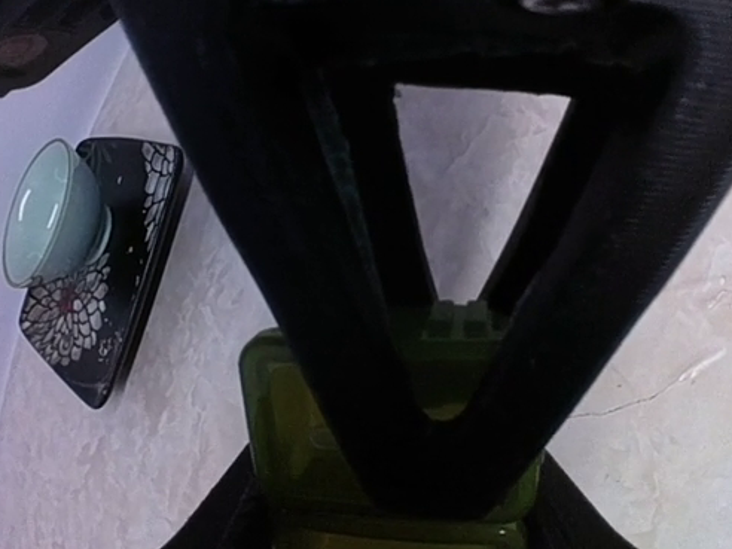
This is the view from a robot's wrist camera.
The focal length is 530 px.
[request] After going 19 inches forward, am I still short of the dark patterned plate at [84, 319]?
[1] No [2] Yes
[reply] 1
[request] The dark patterned plate at [84, 319] on the left side of the tool?
[1] Yes [2] No
[reply] 1
